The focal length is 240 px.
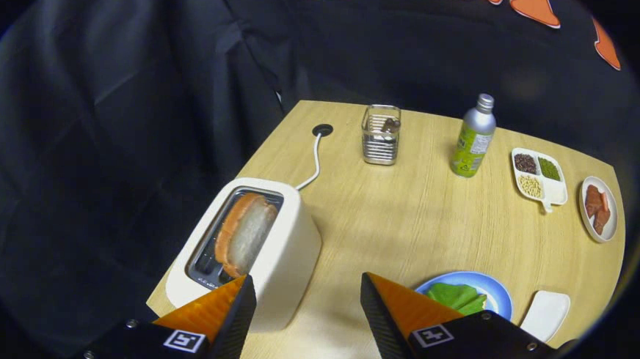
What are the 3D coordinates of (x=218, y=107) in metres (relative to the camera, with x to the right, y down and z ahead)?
(-0.395, -0.328, 0.847)

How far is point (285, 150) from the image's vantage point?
605mm

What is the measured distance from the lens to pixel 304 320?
1.018 feet

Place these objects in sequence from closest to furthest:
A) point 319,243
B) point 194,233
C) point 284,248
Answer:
point 284,248 < point 194,233 < point 319,243

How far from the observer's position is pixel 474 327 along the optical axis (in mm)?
59

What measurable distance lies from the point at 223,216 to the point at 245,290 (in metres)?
0.193

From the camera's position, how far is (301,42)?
2.431 ft

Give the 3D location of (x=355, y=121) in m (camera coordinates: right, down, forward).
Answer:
(0.098, -0.180, 0.635)

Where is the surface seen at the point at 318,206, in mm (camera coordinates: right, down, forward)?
(-2, 59, 464)

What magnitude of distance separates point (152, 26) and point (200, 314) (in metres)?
0.896

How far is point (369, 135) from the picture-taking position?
1.493ft

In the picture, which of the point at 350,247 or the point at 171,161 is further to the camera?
the point at 171,161

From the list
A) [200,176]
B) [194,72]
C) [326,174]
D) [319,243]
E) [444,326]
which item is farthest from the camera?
[200,176]

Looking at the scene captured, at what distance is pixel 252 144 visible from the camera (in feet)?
3.445

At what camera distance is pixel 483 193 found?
0.401 metres

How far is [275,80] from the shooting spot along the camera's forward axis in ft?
2.998

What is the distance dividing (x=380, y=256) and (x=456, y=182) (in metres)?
0.235

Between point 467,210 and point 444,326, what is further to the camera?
point 467,210

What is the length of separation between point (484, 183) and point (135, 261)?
3.307 feet

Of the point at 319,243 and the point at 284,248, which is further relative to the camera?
the point at 319,243

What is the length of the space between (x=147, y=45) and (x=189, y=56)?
0.191 metres

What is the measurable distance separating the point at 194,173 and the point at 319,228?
2.075 ft

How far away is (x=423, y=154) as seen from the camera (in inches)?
19.91
